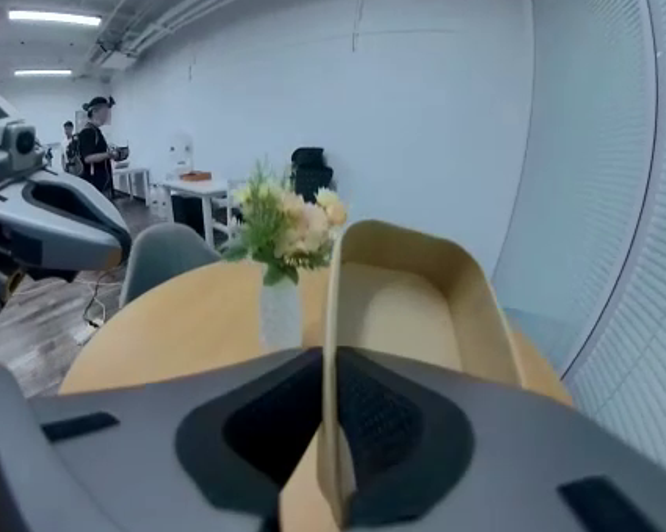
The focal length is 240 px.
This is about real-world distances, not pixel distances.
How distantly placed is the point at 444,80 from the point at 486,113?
41.0 centimetres

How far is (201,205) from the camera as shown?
239.8 centimetres

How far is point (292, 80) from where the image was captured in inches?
72.91

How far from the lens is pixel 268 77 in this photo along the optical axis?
6.340ft

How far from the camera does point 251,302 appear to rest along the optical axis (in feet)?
1.90

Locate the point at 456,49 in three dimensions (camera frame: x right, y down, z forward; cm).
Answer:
(96.9, -159.9, 122.4)

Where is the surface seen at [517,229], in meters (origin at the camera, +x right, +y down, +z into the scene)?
(1.100, -0.185, 1.195)

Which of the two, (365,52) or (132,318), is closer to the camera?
(132,318)

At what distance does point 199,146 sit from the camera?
266.2 centimetres

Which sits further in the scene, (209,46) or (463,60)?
(209,46)

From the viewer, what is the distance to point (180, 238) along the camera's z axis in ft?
2.96

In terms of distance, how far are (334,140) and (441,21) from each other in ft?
4.48

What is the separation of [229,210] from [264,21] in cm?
218.5

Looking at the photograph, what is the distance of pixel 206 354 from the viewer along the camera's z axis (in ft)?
1.37

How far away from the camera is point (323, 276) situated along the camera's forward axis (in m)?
0.74

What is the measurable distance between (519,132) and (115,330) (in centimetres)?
226.8

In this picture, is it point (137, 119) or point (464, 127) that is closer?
point (464, 127)

